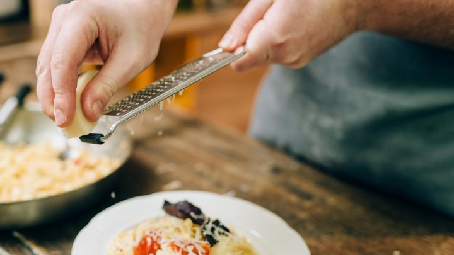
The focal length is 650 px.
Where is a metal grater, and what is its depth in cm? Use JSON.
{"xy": [161, 90], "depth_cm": 64.1}
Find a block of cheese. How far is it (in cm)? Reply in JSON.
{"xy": [79, 116], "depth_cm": 64.8}
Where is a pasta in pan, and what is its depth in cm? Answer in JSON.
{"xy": [21, 169], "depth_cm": 84.9}
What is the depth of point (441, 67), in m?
0.821
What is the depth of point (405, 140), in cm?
85.5
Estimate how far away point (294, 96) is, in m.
1.010
